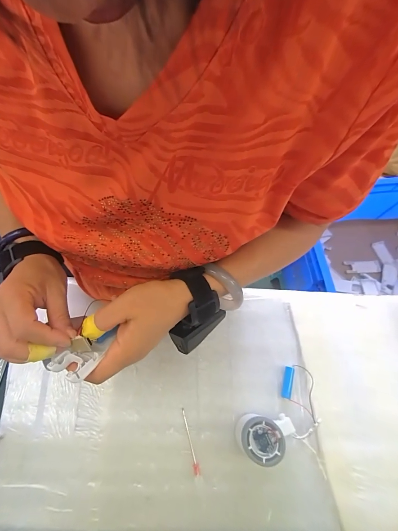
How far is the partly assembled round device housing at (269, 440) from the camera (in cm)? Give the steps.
Opposite edges: (235, 434), (294, 434)
Physical size: about 8.8 cm
Size in pixels = 294 - 235 = 59 px
Focal length: about 260 px
Distance = focal length * physical size / size in pixels = 260 * 8.8 / 59 = 38.8 cm
